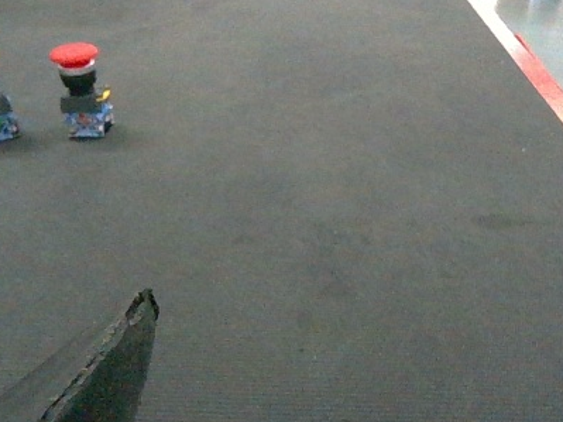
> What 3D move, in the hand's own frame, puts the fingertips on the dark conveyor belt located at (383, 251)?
right: 0.023 meters; down: 0.159 meters; forward: 0.223 meters
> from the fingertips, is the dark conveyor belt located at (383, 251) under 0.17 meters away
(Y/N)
N
